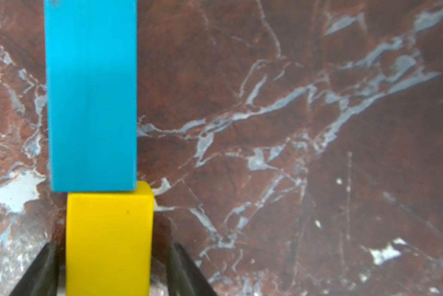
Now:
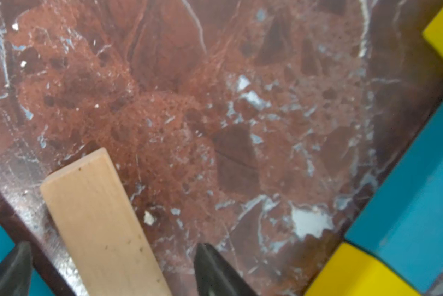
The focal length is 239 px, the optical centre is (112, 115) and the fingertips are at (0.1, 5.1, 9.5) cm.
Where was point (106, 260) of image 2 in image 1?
out of view
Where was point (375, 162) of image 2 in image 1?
[34, 79]
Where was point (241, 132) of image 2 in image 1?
out of view
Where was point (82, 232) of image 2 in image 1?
out of view
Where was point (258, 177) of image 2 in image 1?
out of view
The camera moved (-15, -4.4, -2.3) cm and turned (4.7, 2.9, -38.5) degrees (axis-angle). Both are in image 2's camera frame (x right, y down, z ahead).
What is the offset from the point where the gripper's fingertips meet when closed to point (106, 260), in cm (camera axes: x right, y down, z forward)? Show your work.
Same point in image 1: out of view, so can't triangulate
Estimated depth ≈ 9.7 cm
Right of the camera ≈ -0.2 cm
Down from the camera ≈ 5.5 cm
Offset = (right, down, depth) - fingertips = (-0.2, 5.5, 9.7) - (0.1, 5.1, 9.5) = (-0.3, 0.4, 0.2) cm
Between the fingers? yes
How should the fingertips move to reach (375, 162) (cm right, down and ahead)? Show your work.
Same point in image 1: (34, 79)
Lens distortion: small
Corrected for the turn = (34, 79) rotated by (-4.7, -2.9, 38.5) degrees = (56, 53)
Parallax in x = 56 - 375 = -319 px
Pixels from centre = 56 - 112 = -56 px
Depth = (focal length · move right - pixels from centre · move ahead) / parallax = (239 · (-15) - (-56) · (-2.3)) / (-319) = (-3585 - 128.8) / (-319) = -3713.8 / (-319) = 11.6 cm
Right of the camera ≈ 12.9 cm
Down from the camera ≈ 2.1 cm
Offset = (right, down, depth) - fingertips = (12.9, 2.1, 11.6) - (0.1, 5.1, 9.5) = (12.8, -3.0, 2.1) cm
Between the fingers? no
